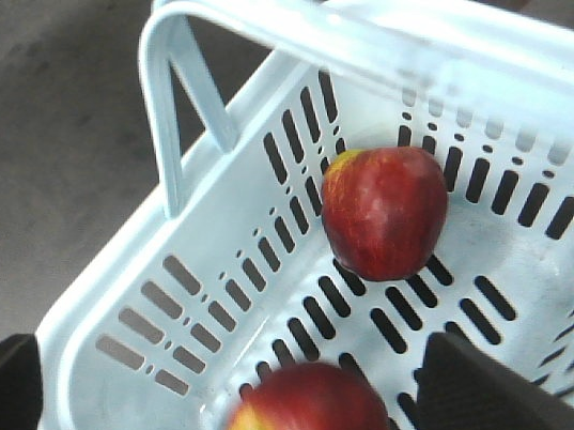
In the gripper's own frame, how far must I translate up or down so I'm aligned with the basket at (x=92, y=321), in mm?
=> down 54mm
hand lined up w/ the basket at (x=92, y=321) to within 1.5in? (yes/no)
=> no
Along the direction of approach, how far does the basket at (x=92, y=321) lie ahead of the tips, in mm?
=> 119mm
